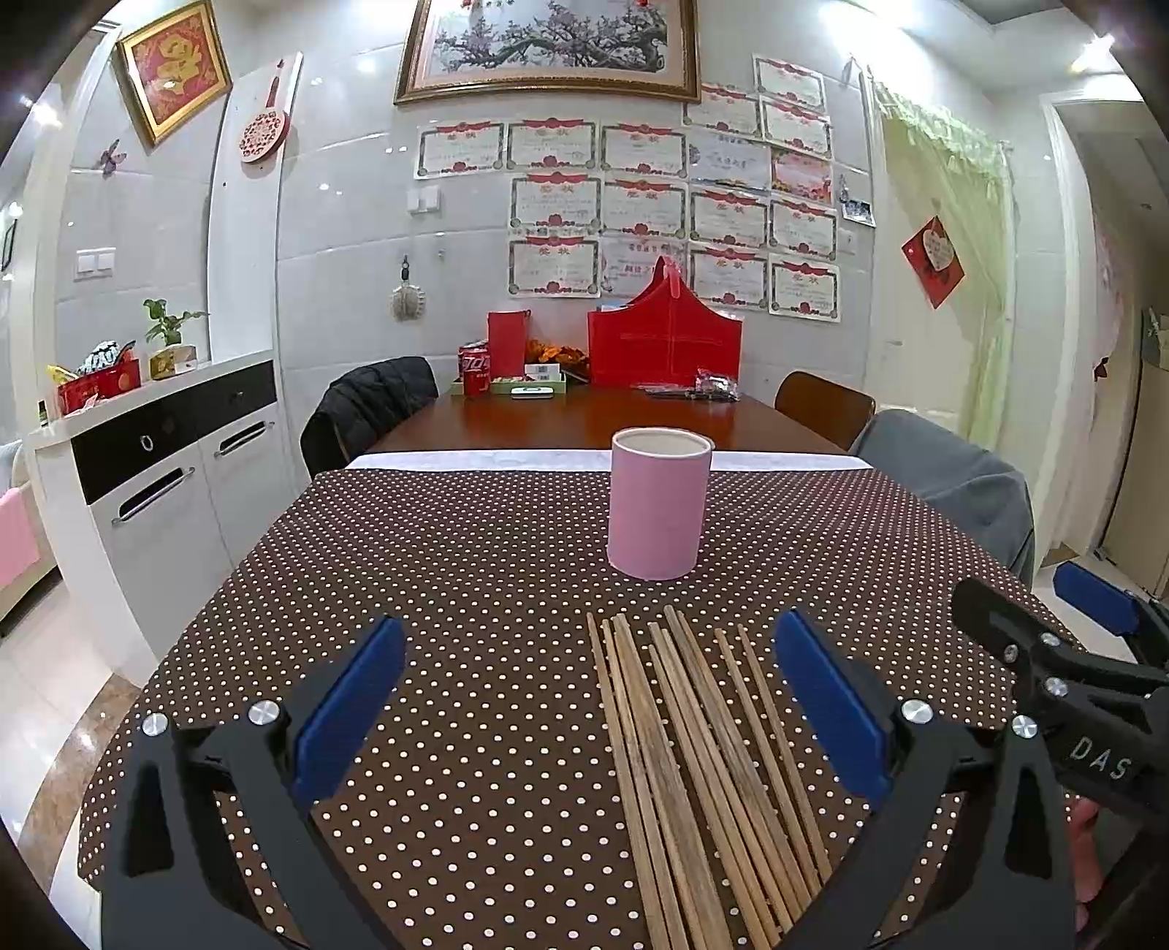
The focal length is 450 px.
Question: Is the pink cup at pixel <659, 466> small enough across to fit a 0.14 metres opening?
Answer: yes

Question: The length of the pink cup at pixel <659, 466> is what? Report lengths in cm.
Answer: 13.4 centimetres

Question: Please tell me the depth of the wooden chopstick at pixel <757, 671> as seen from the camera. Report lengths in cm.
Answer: 26.4 centimetres

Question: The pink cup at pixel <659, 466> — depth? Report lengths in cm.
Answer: 33.3 centimetres

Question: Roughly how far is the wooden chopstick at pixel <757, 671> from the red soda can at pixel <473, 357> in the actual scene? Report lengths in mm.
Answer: 926 millimetres

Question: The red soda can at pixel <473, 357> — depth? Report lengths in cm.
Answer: 99.5 centimetres

